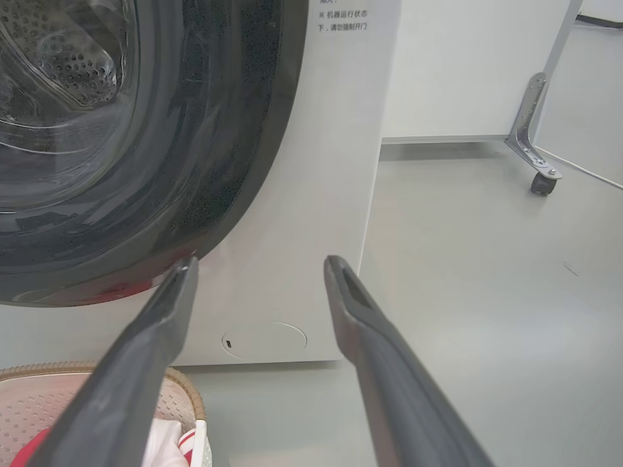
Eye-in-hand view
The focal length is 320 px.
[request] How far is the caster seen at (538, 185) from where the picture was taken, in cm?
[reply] approximately 87.2 centimeters
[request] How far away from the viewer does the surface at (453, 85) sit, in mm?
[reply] approximately 859 millimeters
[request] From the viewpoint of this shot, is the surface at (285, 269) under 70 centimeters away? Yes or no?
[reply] yes
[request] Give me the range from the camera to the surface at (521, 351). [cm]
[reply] approximately 52.3 centimeters
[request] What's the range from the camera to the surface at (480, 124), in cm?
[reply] approximately 93.8 centimeters
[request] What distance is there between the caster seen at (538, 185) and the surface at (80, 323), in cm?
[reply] approximately 102.3 centimeters
